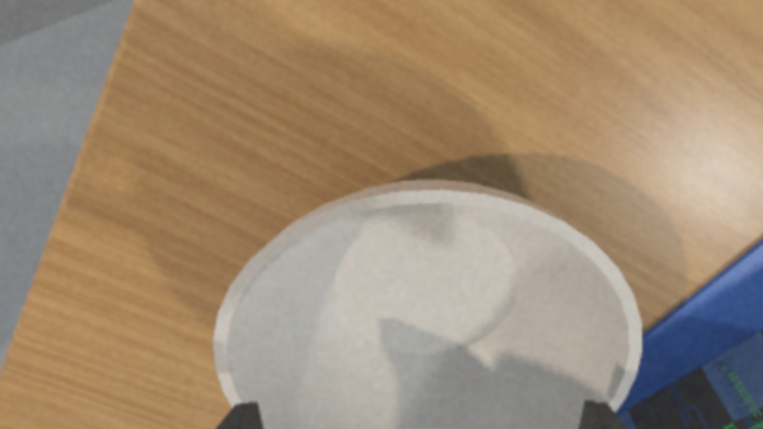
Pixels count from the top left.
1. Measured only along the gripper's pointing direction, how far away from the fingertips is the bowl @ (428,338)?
~4.1 centimeters.
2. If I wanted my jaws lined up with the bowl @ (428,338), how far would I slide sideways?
Right: 0.2 centimeters.
